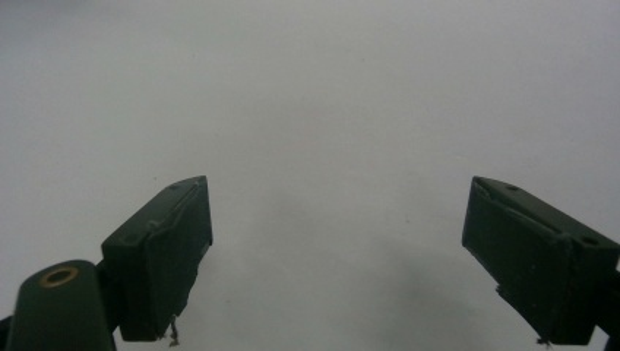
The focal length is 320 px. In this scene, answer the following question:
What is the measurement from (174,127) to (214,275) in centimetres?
7.3

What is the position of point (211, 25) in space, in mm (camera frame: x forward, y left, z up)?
(187, 58, 89)

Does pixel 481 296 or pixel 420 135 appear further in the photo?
pixel 420 135

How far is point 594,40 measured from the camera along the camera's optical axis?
7.81 inches

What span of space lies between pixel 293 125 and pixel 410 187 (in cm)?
6.2

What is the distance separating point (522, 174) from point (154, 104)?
0.179 meters

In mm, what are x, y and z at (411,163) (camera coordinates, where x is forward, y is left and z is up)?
(146, -47, 6)

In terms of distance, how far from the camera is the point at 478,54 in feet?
0.612

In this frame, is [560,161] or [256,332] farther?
[560,161]

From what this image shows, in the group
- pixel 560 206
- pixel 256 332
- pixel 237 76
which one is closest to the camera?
pixel 256 332

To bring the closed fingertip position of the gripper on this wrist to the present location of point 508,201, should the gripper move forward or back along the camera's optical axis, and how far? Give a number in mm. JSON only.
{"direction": "back", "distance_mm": 36}

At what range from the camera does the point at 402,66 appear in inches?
7.00

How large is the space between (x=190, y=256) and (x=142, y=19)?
0.168 m

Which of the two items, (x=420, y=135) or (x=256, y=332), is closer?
(x=256, y=332)

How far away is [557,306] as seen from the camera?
63 mm

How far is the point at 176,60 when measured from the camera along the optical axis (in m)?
0.171

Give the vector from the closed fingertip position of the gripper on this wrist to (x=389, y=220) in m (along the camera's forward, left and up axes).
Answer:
(0.020, -0.024, -0.012)

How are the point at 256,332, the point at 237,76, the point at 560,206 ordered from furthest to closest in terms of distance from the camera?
1. the point at 237,76
2. the point at 560,206
3. the point at 256,332

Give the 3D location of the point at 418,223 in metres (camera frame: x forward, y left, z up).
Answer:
(0.132, -0.045, -0.020)

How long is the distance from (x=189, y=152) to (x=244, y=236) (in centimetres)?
4.8

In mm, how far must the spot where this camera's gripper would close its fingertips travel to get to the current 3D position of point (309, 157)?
37

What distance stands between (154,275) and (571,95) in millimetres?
215

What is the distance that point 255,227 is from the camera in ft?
0.421

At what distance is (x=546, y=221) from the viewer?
6.7 cm

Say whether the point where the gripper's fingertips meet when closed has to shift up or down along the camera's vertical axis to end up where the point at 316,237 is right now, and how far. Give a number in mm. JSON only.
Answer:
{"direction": "down", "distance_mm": 18}

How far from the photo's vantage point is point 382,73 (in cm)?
17.4

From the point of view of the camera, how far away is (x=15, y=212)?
125mm
